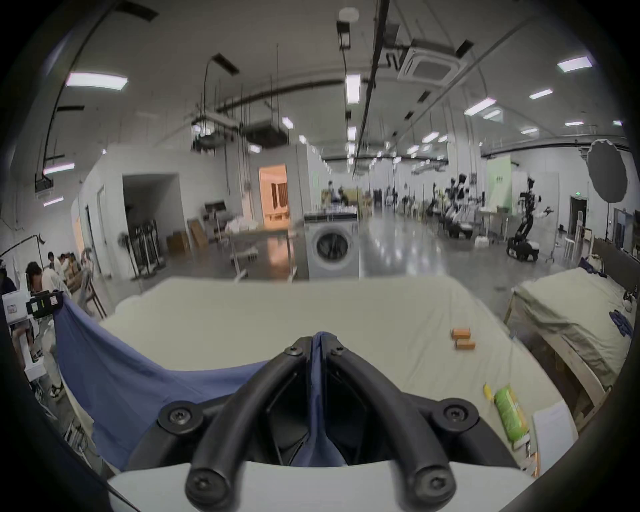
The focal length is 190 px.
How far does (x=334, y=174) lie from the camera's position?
8.198 meters

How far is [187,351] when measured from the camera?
0.528m

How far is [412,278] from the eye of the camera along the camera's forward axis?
96.4 cm

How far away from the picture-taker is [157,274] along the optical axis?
9.888 feet

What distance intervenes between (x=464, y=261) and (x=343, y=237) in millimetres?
2231

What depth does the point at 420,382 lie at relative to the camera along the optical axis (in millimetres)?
383

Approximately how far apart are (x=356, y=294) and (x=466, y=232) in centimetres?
443.4

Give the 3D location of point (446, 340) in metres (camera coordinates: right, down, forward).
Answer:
(0.422, 0.281, 0.501)

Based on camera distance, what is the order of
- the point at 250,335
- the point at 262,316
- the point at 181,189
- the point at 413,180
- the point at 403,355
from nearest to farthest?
the point at 403,355
the point at 250,335
the point at 262,316
the point at 181,189
the point at 413,180

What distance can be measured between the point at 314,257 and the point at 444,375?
6.110 ft

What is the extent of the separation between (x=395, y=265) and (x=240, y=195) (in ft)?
19.314

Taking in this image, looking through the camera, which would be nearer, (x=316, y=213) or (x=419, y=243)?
(x=316, y=213)

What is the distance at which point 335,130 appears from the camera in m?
7.984

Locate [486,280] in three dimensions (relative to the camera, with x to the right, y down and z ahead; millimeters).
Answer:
(2206, 323, 1869)

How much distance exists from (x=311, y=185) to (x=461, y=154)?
18.795 ft

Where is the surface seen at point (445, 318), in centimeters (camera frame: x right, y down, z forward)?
(48.5, 24.1, 60.6)

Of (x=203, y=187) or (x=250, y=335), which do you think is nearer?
(x=250, y=335)

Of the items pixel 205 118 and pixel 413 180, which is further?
pixel 413 180

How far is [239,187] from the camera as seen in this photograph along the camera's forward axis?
6.215 m

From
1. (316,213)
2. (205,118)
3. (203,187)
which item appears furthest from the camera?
(203,187)

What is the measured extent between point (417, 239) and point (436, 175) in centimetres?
524.2

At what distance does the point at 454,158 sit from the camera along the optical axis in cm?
505.3

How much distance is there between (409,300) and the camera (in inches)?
30.29
